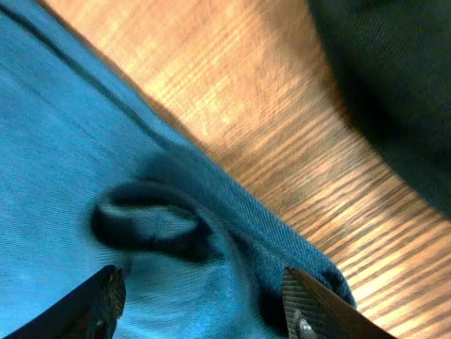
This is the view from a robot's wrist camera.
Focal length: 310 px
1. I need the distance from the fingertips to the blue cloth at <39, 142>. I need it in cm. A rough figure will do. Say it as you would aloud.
nine centimetres
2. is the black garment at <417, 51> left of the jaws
no
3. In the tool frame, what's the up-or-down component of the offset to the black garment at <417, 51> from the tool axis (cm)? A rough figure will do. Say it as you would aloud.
up: seven centimetres
